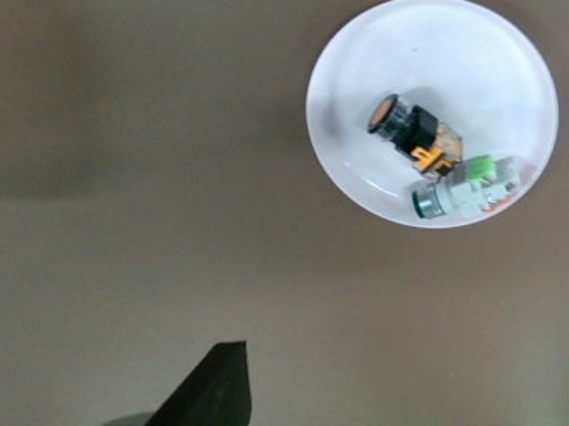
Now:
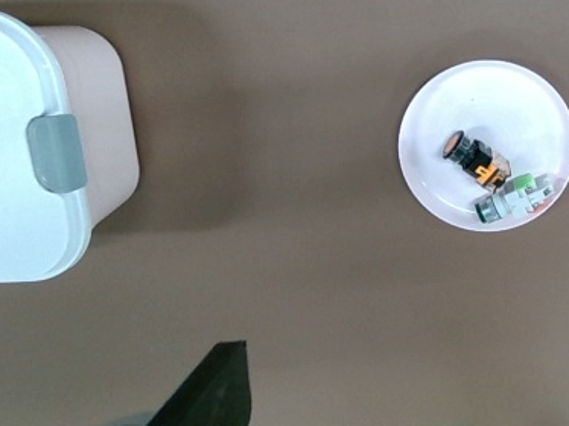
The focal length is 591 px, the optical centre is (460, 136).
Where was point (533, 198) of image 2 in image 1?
[490, 194]
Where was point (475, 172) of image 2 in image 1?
[412, 155]
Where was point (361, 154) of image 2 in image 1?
[258, 113]
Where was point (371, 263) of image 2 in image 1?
[276, 253]
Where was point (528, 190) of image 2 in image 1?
[485, 183]
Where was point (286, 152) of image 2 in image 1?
[154, 104]
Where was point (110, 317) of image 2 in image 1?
out of view
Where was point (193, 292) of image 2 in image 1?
[44, 273]
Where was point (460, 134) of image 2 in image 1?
[392, 100]
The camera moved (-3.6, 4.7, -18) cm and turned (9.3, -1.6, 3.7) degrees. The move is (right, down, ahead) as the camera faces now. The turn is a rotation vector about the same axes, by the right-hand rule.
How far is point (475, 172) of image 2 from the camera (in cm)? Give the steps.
In image 1: (412, 155)
Lens distortion: small
Without the rotation = (412, 155) rotated by (-9.3, 1.6, -3.7) degrees = (432, 255)
Shift in y = 255 - 172 = 83 px
Pixels from centre = 255 - 136 = 119 px
Depth = (focal length · move down - pixels from centre · move ahead) / shift = (591 · 4.7 - 119 · (-18)) / 83 = (2777.7 - (-2142)) / 83 = 4919.7 / 83 = 59.3 cm
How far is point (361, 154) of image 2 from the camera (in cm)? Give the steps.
In image 1: (258, 113)
Lens distortion: small
Without the rotation = (258, 113) rotated by (-9.3, 1.6, -3.7) degrees = (277, 222)
Shift in x = 277 - 361 = -84 px
Pixels from centre = 277 - 460 = -183 px
Depth = (focal length · move right - pixels from centre · move ahead) / shift = (591 · (-3.6) - (-183) · (-18)) / (-84) = (-2127.6 - 3294) / (-84) = -5421.6 / (-84) = 64.5 cm
